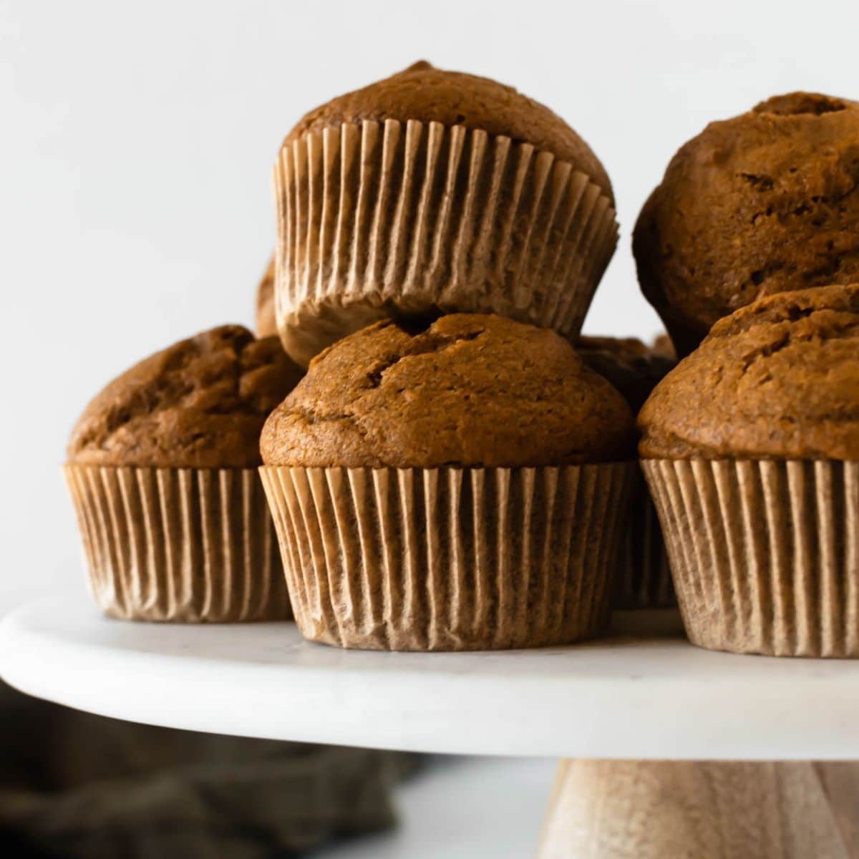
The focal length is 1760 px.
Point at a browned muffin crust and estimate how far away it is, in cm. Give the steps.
Pixel: (448, 401)
Endpoints: (273, 411), (621, 399)
Apparent span = √((621 - 273)² + (411 - 399)²) = 348 px
Physical span ≈ 6.5 cm
Depth = focal length × physical span / apparent span = 1760 × 6.5 / 348 = 32.9 cm
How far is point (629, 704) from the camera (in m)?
0.272
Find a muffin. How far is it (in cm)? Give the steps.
Pixel: (448, 489)
Endpoints: (270, 502), (634, 473)
Apparent span = √((634 - 270)² + (502 - 473)²) = 365 px
Physical span ≈ 6.8 cm
Depth = focal length × physical span / apparent span = 1760 × 6.8 / 365 = 32.8 cm
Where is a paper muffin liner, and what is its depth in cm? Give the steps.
Pixel: (448, 553)
Endpoints: (283, 553), (615, 553)
Apparent span = 615 - 283 = 332 px
Physical span ≈ 6.2 cm
Depth = focal length × physical span / apparent span = 1760 × 6.2 / 332 = 32.9 cm
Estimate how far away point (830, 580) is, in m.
0.310
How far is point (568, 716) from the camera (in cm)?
27.1
